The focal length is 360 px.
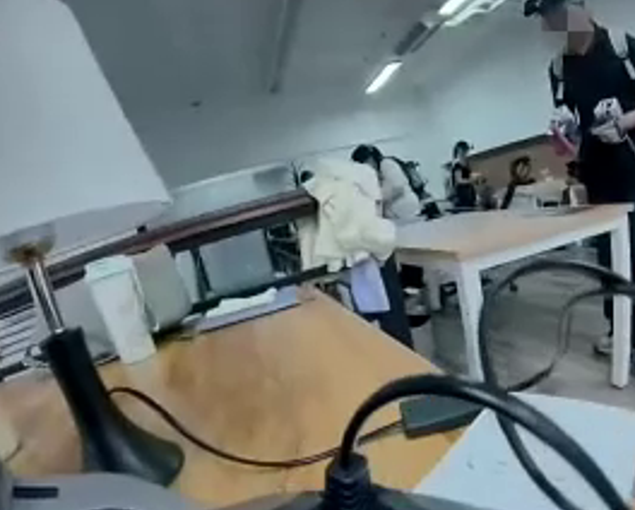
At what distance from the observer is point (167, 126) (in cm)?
541.7

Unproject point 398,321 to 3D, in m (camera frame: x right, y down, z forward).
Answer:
(0.235, 0.191, 1.033)

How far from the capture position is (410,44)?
13.525ft

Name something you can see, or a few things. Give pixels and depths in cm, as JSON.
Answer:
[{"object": "thin dark stem", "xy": [63, 364], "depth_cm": 23.1}]

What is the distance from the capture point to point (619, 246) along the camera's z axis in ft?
3.521

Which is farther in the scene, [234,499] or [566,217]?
[566,217]

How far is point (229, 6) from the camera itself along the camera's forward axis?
3.478 metres

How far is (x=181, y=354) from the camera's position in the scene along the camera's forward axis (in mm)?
579

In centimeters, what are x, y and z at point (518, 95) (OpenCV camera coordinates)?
(258.3, -220.3, 431.9)

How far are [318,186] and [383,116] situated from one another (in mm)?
5520

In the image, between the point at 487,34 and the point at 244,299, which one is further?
the point at 487,34

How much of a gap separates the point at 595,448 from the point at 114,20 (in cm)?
431.4

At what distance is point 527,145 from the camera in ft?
14.572

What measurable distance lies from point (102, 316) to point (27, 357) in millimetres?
268

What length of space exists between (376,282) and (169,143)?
17.552ft

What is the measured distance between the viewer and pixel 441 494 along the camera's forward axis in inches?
5.26

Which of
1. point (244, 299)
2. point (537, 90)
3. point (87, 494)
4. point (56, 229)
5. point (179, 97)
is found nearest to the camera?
point (87, 494)

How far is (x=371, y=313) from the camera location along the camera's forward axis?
1.031 meters
